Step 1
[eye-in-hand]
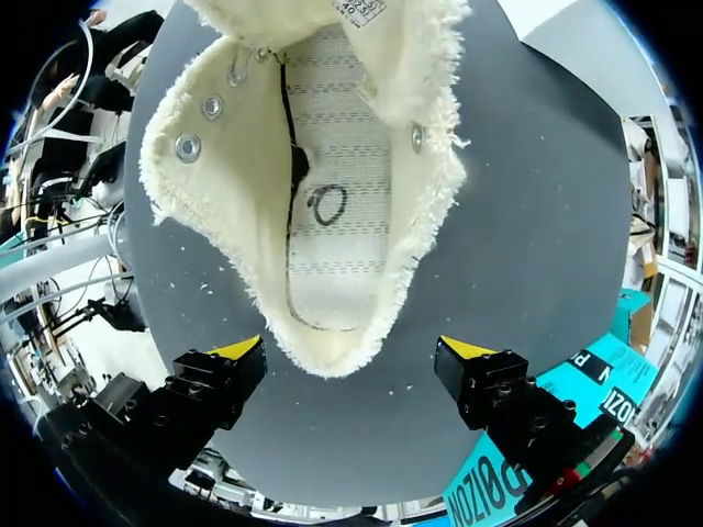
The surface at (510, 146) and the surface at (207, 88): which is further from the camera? the surface at (510, 146)
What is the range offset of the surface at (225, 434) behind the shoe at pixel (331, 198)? 2.9 inches
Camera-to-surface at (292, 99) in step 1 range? 4.8 inches
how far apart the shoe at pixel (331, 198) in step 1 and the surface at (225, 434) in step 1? 12.5 inches
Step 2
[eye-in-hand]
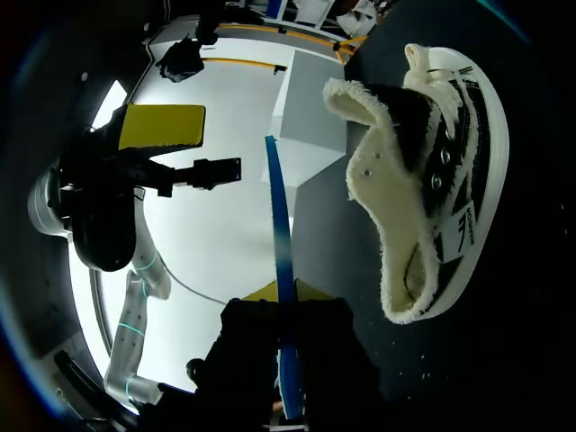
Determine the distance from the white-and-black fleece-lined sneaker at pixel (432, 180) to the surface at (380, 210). 2.8 inches
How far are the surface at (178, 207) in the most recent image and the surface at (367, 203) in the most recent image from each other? 61.4 inches
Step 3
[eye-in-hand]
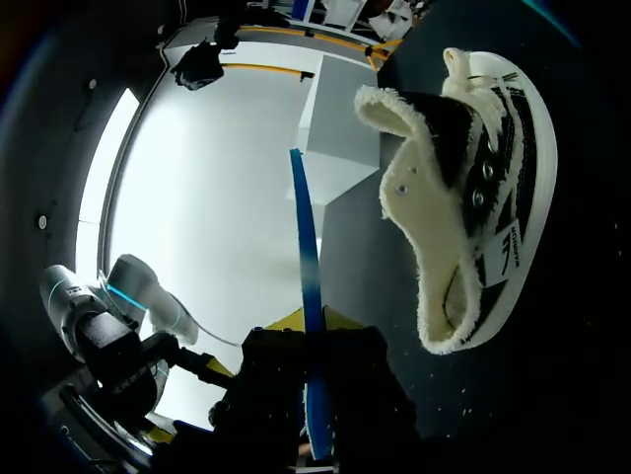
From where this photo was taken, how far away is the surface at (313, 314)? 3.5 inches
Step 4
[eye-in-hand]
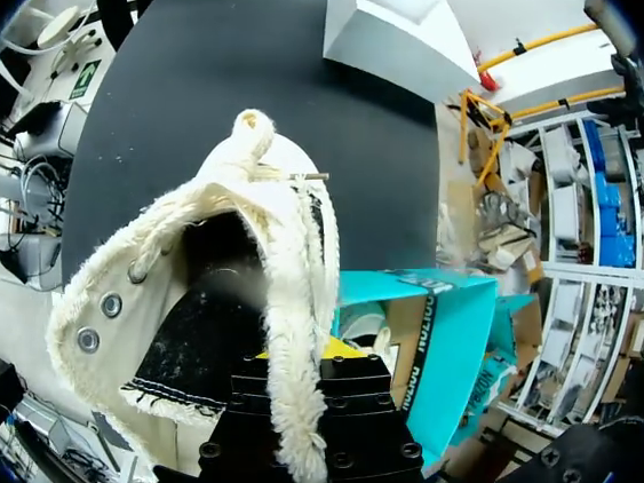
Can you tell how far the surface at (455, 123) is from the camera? 61.5 inches
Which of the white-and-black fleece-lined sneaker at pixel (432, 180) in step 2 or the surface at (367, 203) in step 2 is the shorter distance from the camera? the white-and-black fleece-lined sneaker at pixel (432, 180) in step 2
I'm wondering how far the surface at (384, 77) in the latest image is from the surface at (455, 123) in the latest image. 63.8 inches
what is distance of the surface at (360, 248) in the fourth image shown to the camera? 15.3 inches
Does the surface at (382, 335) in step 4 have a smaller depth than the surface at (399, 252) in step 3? no
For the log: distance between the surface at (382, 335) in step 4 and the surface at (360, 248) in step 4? 5.6 inches
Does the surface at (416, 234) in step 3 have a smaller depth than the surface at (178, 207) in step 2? yes
